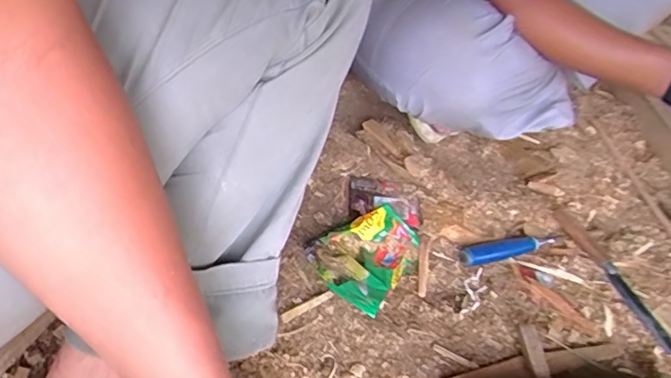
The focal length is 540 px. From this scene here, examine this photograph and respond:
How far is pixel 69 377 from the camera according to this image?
1.237 ft

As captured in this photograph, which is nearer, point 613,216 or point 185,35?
point 185,35

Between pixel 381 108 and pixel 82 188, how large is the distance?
73.2 cm

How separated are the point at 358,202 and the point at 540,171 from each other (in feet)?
0.96

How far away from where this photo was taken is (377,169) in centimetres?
77.1

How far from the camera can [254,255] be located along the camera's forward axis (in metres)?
0.38

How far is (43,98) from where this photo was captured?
21.8 cm

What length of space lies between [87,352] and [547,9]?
0.68 meters

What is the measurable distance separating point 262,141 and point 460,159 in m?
0.58

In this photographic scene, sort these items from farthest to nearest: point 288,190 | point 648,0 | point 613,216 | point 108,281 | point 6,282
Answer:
point 648,0, point 613,216, point 288,190, point 6,282, point 108,281

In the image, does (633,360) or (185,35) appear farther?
(633,360)

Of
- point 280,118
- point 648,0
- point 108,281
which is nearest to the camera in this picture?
point 108,281

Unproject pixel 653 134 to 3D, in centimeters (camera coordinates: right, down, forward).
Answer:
(50.4, -8.8, 91.6)

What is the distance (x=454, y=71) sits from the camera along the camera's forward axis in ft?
2.31

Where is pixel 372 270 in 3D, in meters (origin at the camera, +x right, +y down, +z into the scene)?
(0.040, 0.093, 0.624)

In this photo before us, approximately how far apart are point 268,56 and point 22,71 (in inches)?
5.38

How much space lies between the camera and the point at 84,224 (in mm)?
233

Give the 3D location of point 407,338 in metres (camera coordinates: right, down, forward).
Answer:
(0.075, 0.160, 0.588)

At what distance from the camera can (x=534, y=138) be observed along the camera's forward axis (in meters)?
0.89

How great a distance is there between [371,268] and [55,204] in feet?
1.45

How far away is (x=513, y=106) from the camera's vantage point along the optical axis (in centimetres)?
80.7

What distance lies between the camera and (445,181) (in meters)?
0.75

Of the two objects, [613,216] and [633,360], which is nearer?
[633,360]
